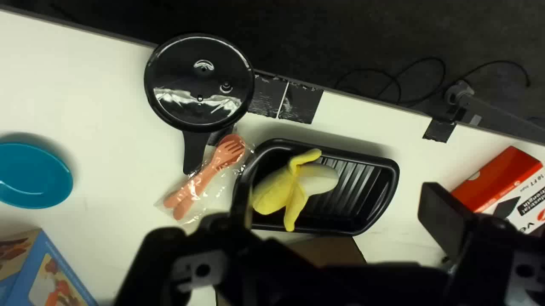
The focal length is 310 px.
Can you tell how far the black tray located at (383, 170) is from the camera? A rough figure will do. Tell me briefly.
Close to 19 in.

Say how far the point at (236, 32) is from the black tray located at (383, 170). A rough figure will do. Answer in a sentence.
It's about 35 in.

What depth would a depth sensor at the camera report for the point at (307, 105)? A rough figure will do. Tell me briefly.
Estimated at 17 in.

Determine whether the point at (236, 32) or the point at (517, 266) is closer to the camera. Tell me briefly.
The point at (517, 266), it seems.

Find the distance between the point at (18, 149) and the camera. A rough figure will do. Tell me briefly.
14 in, roughly.

Which has the larger depth value, the point at (495, 39) or the point at (199, 173)? Answer in a sentence.
The point at (495, 39) is the more distant one.

For this image, determine the depth of the point at (410, 277). A rough figure will do. Tell me briefly.
4 in.

